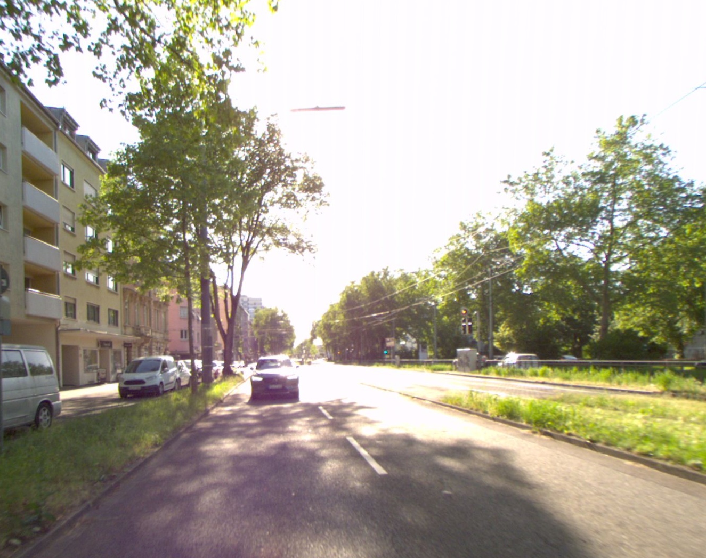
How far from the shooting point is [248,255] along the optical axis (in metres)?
33.0

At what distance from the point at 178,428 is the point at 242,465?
3.45 meters

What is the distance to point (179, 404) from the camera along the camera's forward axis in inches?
494

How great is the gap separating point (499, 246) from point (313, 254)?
2471 centimetres

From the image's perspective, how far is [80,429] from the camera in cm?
836

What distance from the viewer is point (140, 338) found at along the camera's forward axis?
36.7 metres

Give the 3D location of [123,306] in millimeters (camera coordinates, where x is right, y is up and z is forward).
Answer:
(-18838, -2098, 37111)

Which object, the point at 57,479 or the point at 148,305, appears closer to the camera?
the point at 57,479

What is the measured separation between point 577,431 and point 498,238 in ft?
151

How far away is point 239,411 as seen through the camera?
15.0m

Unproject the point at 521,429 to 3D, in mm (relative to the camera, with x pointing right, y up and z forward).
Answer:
(3201, -2975, 9803)

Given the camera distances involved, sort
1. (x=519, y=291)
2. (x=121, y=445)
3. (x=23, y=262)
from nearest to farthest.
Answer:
(x=121, y=445), (x=23, y=262), (x=519, y=291)

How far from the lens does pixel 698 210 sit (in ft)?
124

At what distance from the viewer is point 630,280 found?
39.7 metres

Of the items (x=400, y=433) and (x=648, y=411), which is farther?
(x=648, y=411)

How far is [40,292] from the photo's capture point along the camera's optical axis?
25.7 m

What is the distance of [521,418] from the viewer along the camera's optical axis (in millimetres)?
10337

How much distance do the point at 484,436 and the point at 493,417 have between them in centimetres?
171

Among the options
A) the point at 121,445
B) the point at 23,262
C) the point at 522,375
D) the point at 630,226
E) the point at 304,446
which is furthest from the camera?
the point at 630,226

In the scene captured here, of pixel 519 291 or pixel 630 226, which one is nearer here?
pixel 630 226

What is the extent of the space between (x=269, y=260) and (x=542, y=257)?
21.0 metres

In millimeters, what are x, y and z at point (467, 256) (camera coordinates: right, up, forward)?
(11930, 2098, 58009)

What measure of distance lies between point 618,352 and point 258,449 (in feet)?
111
